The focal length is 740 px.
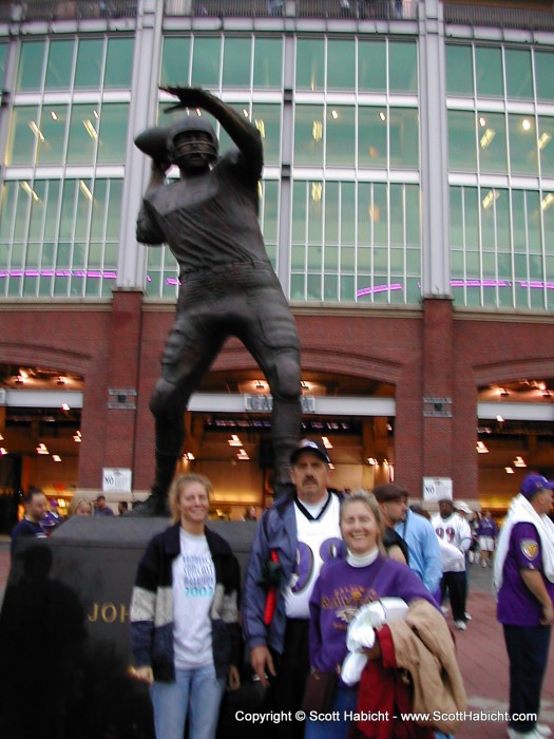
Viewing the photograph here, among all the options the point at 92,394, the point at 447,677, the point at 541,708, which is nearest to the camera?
the point at 447,677

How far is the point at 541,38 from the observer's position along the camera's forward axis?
25438 millimetres

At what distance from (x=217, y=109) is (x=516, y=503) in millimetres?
3184

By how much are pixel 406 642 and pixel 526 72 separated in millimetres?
26729

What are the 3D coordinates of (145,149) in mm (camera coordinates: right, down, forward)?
(-972, -1621, 5473)

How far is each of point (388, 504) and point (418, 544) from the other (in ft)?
2.35

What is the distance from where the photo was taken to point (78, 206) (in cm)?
2459

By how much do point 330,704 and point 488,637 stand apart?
7058 millimetres

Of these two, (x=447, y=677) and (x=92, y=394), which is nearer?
(x=447, y=677)

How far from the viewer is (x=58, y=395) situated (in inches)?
949

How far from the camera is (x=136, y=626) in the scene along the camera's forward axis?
3037 millimetres

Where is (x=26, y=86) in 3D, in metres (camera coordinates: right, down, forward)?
(-8.62, -9.77, 25.62)

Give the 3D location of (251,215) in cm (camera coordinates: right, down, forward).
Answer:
(-17, -105, 506)

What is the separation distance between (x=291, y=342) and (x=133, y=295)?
63.2ft

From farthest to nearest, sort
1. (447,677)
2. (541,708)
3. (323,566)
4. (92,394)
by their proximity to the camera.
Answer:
1. (92,394)
2. (541,708)
3. (323,566)
4. (447,677)

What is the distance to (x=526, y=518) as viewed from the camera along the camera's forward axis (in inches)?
191

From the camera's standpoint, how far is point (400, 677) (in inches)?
98.8

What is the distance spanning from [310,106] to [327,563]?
77.9 feet

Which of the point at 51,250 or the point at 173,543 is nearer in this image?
the point at 173,543

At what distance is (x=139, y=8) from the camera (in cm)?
2512

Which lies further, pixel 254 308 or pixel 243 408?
pixel 243 408

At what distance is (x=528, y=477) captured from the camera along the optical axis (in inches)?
199

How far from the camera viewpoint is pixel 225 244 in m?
4.91
